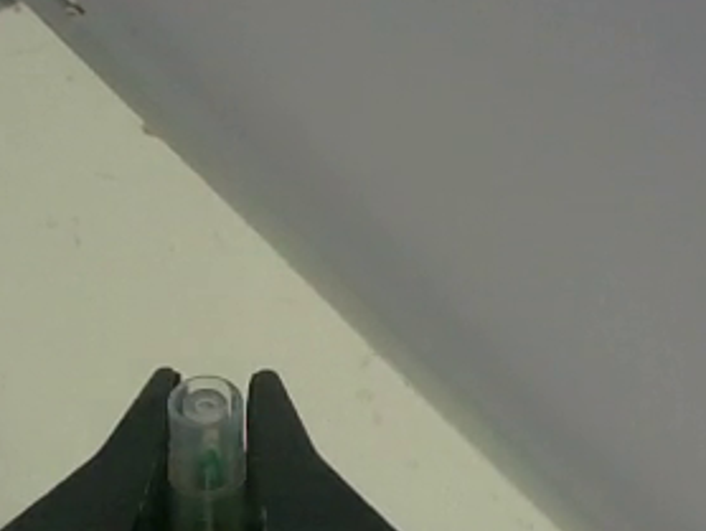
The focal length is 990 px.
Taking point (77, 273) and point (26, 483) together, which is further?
point (77, 273)

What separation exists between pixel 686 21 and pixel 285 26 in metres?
0.174

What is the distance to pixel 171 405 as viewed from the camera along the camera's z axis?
12.3 cm

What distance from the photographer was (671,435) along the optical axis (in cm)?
46.1

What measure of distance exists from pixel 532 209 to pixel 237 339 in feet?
0.460

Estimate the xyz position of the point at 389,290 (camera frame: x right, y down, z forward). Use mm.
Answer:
(17, 13, 498)

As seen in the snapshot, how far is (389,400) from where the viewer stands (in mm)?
462

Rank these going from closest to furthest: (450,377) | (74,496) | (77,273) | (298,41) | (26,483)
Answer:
1. (74,496)
2. (26,483)
3. (77,273)
4. (298,41)
5. (450,377)

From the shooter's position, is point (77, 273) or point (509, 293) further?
point (509, 293)

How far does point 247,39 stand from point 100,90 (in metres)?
0.076

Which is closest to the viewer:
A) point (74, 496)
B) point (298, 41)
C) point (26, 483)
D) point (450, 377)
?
point (74, 496)

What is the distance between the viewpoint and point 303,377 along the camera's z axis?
441 millimetres

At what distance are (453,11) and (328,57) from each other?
0.216ft

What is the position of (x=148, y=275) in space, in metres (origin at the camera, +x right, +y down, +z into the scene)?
(-0.089, 0.004, 0.425)

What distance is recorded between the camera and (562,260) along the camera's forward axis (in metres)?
0.445

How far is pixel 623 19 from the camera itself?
383mm

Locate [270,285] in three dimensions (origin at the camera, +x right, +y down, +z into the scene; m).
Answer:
(-0.039, 0.010, 0.461)

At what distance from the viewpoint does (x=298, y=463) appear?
110 mm

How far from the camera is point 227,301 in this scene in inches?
17.39

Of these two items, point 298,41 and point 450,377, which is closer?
point 298,41

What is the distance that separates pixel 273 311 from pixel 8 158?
5.33 inches

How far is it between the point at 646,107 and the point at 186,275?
20.3 cm

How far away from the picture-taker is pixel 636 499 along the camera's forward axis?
487mm
